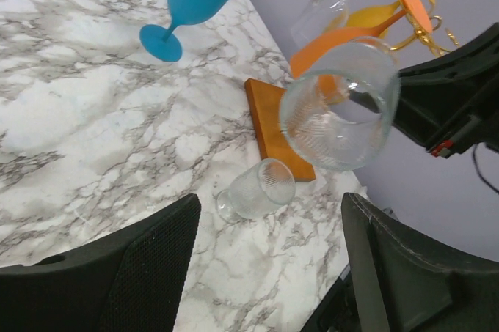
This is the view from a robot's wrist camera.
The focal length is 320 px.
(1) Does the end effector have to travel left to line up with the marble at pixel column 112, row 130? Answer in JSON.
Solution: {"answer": true}
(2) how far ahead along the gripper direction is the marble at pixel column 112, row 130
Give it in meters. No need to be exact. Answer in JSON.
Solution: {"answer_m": 0.22}
